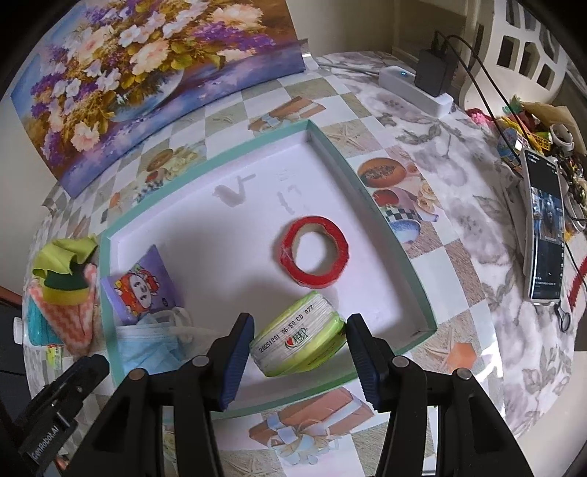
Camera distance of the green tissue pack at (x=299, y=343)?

Approx. 10.3 cm.

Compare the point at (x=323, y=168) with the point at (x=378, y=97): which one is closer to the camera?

The point at (x=323, y=168).

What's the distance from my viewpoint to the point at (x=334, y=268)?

Approx. 16.6 cm.

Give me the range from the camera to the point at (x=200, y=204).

Approx. 22.4 cm.

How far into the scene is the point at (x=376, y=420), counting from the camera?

Approx. 13.8 cm.

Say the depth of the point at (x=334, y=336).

Approx. 10.6 cm.

